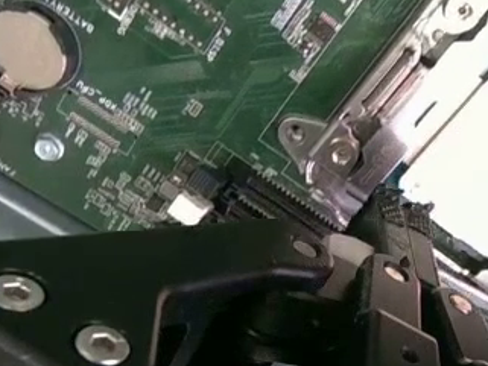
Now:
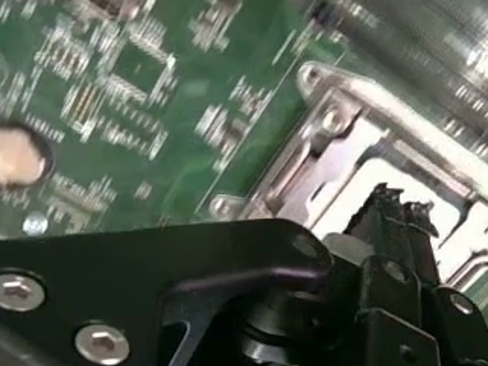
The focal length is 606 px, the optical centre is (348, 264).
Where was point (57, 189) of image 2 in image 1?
[80, 101]
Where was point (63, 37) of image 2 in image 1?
out of view
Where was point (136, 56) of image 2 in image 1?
out of view
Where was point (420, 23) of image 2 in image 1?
out of view
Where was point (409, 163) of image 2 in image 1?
out of view
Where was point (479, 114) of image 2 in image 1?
out of view
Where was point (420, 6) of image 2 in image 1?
out of view
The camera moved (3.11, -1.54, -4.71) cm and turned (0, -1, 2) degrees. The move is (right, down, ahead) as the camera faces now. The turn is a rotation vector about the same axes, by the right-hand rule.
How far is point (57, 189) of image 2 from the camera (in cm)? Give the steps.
Same point in image 1: (80, 101)
Lens distortion: small
Corrected for the turn = (80, 101) rotated by (0, 1, -2) degrees = (87, 111)
Disparity in y = 111 - 189 = -78 px
Pixels from centre = 111 - 264 = -153 px
Depth = (focal length * move down - pixels from centre * move ahead) / disparity = (606 * (-1.54) - (-153) * (-4.71)) / (-78) = (-933.24 - 720.63) / (-78) = -1653.87 / (-78) = 21.2 cm
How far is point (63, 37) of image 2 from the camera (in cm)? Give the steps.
Same point in image 1: out of view, so can't triangulate
Depth by eye: about 18.2 cm
